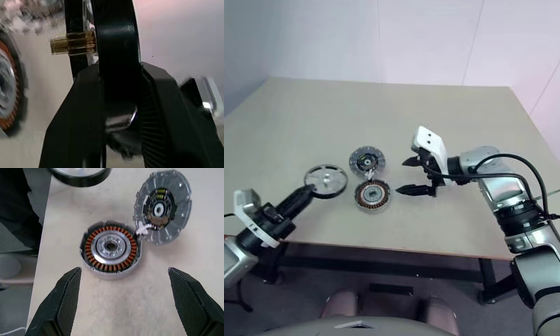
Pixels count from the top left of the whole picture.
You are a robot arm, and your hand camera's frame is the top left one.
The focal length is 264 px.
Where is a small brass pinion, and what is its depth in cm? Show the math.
Position in the image: (73, 43)
Edge pixels: (71, 33), (74, 56)
Apparent size = sqrt((74 - 71)^2 + (56 - 33)^2) = 23 px
Real size: about 1.1 cm
Depth = focal length * real size / apparent size = 264 * 1.1 / 23 = 12.6 cm
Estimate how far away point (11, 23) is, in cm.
24.0
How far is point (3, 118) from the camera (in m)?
0.211
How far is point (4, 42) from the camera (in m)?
0.238
